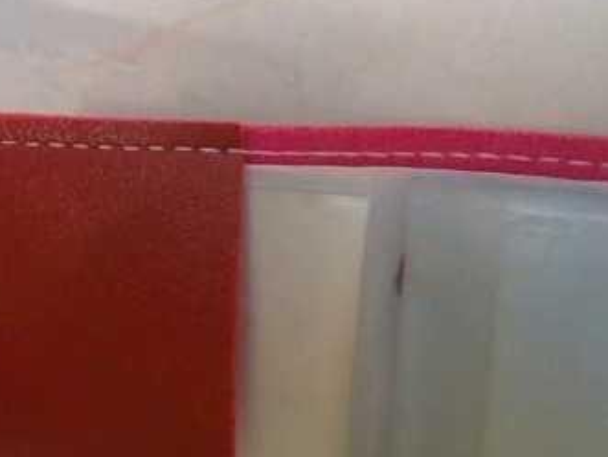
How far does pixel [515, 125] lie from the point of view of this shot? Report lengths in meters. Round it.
approx. 0.08 meters
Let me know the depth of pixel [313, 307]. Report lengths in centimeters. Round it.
approx. 9 centimeters
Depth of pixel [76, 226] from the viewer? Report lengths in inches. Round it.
approx. 3 inches
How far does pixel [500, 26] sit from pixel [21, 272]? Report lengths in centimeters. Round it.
approx. 6 centimeters
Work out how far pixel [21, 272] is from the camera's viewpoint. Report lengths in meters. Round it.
approx. 0.09 meters
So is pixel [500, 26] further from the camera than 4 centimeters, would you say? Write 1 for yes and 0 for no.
1
